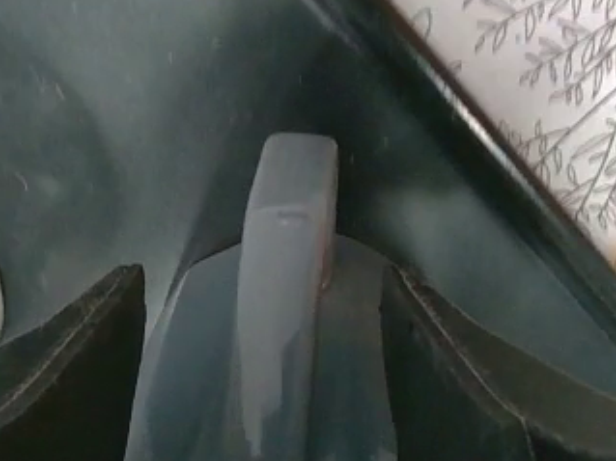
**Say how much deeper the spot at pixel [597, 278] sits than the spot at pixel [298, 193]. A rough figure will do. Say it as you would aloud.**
Thirty-four millimetres.

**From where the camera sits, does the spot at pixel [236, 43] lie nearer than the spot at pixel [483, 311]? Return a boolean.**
True

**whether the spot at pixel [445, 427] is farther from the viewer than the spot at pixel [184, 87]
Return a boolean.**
False

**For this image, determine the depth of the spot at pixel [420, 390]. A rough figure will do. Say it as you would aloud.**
One hundred ten millimetres.

